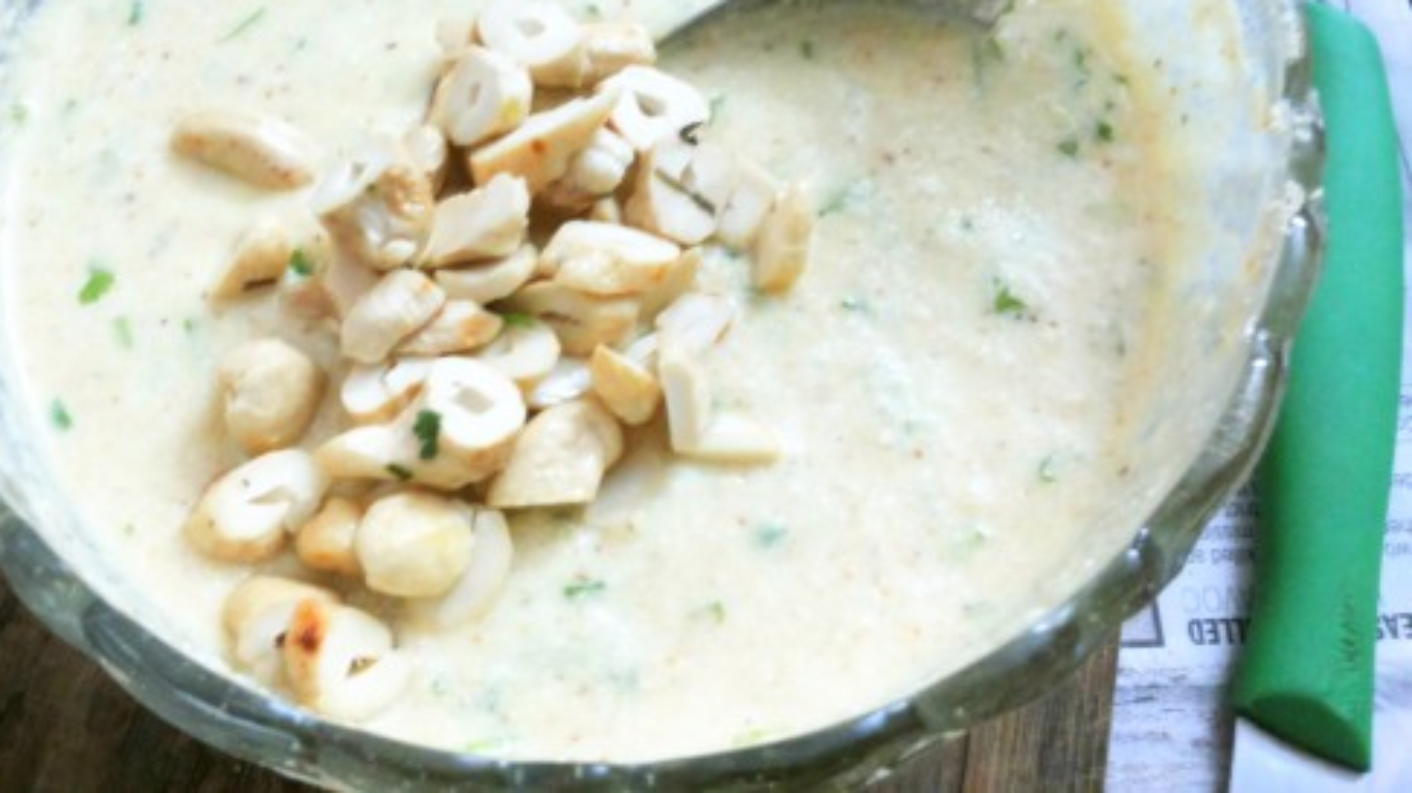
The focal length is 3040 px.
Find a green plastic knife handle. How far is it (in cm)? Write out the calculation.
Position in the image: (1332, 428)
Edges: (1308, 747), (1366, 33)
Span in the image = √((1366 − 1308)² + (747 − 33)²) = 716 px
True span ≈ 10.1 cm
Distance = focal length × true span / span in the image = 3040 × 10.1 / 716 = 42.9 cm
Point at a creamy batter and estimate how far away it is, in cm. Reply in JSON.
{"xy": [841, 106], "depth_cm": 43.0}
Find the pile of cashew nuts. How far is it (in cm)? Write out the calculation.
Position in the image: (469, 335)
Edges: (236, 660), (660, 74)
Span in the image = √((660 − 236)² + (660 − 74)²) = 723 px
True span ≈ 9.3 cm
Distance = focal length × true span / span in the image = 3040 × 9.3 / 723 = 39.1 cm
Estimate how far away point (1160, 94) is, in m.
0.434
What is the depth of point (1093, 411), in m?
0.401
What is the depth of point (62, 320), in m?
0.411
